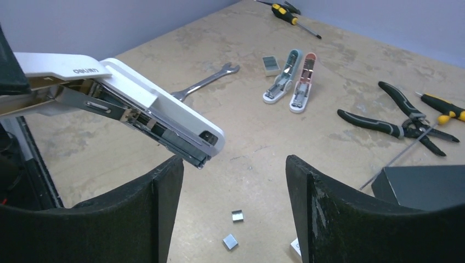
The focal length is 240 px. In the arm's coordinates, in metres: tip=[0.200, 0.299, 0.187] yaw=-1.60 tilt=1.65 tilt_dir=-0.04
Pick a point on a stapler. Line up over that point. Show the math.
Stapler: pixel (74, 82)
Where the gripper would land: (248, 251)
Offset right in the picture ≈ -0.085 m
Offset up in the picture ≈ 0.021 m
Picture right, in the arm's axes = (cos(yaw), sin(yaw)) = (cos(-1.60), sin(-1.60)) = (-0.029, -1.000)
Picture up, in the arm's axes = (-sin(yaw), cos(yaw)) = (1.000, -0.029)
Move = offset right · picture right + offset up · picture up = -0.085 · (-0.029, -1.000) + 0.021 · (1.000, -0.029) = (0.023, 0.084) m
New position = tip + move = (0.200, 0.299) + (0.023, 0.084) = (0.223, 0.383) m
Length of the move = √(0.023² + 0.084²) = 0.087 m
Lined up to begin with (within 0.02 m)? 0.087 ≥ 0.02, so no
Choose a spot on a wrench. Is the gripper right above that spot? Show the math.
Wrench: pixel (226, 70)
Where the gripper would land: (248, 251)
Offset right in the picture ≈ -0.033 m
Offset up in the picture ≈ 0.363 m
Picture right, in the arm's axes = (cos(yaw), sin(yaw)) = (cos(-1.60), sin(-1.60)) = (-0.029, -1.000)
Picture up, in the arm's axes = (-sin(yaw), cos(yaw)) = (1.000, -0.029)
Move = offset right · picture right + offset up · picture up = -0.033 · (-0.029, -1.000) + 0.363 · (1.000, -0.029) = (0.364, 0.022) m
New position = tip + move = (0.200, 0.299) + (0.364, 0.022) = (0.564, 0.321) m
Length of the move = √(0.364² + 0.022²) = 0.365 m
Lined up (within 0.02 m)? 0.365 ≥ 0.02, so no
